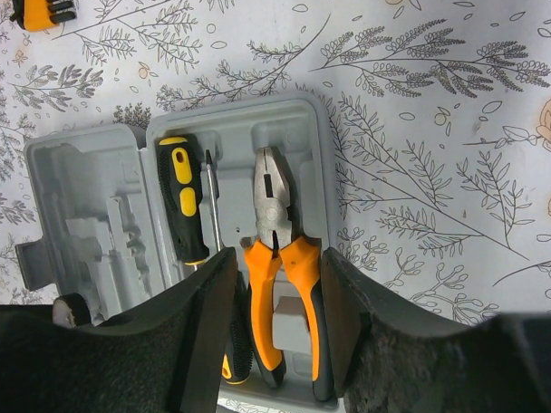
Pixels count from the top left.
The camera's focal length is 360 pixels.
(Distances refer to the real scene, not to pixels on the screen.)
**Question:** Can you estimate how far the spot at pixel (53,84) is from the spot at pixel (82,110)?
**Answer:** 0.035 metres

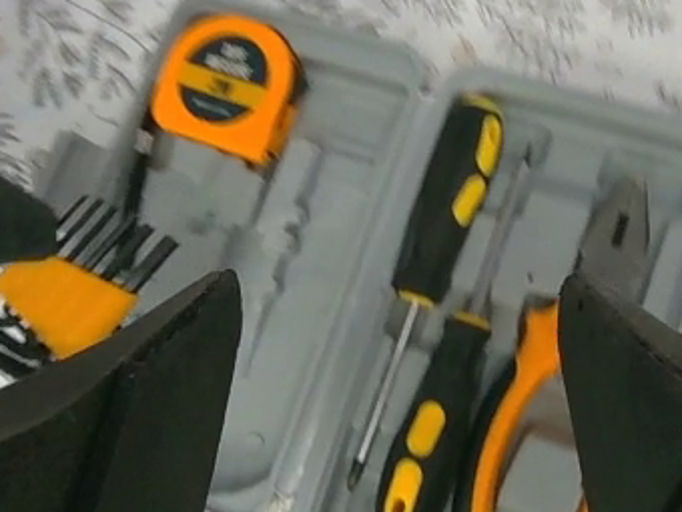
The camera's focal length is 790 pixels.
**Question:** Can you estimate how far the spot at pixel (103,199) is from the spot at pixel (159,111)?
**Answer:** 0.045 metres

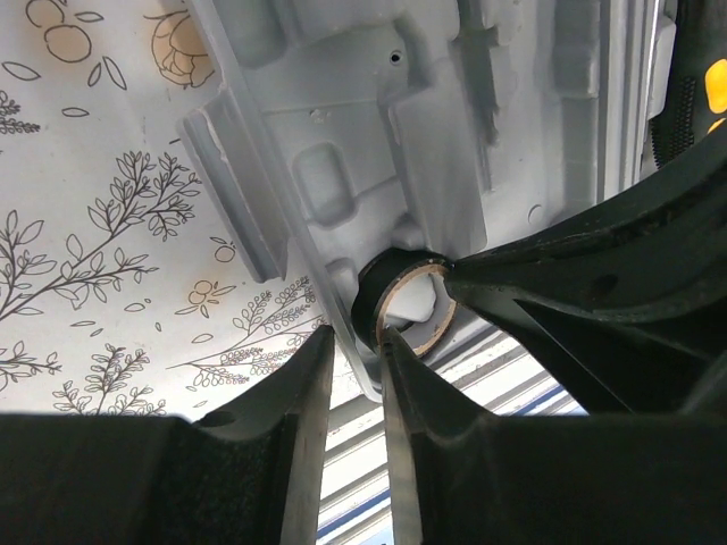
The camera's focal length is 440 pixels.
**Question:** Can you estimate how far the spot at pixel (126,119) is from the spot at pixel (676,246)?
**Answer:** 0.124 metres

